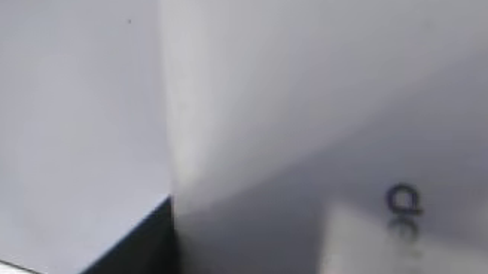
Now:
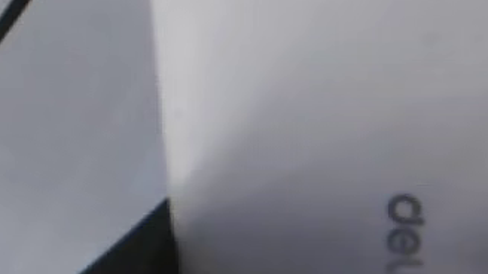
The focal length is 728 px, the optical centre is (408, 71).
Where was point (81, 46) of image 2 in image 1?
out of view
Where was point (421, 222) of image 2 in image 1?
moved
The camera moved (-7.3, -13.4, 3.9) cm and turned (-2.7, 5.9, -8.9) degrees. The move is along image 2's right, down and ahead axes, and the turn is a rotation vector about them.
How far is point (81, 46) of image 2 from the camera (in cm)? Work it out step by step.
Same point in image 1: out of view, so can't triangulate
Estimated depth ≈ 12.3 cm
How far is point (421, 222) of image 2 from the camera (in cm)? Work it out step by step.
Same point in image 1: it moved, so can't triangulate
Estimated depth ≈ 9.2 cm
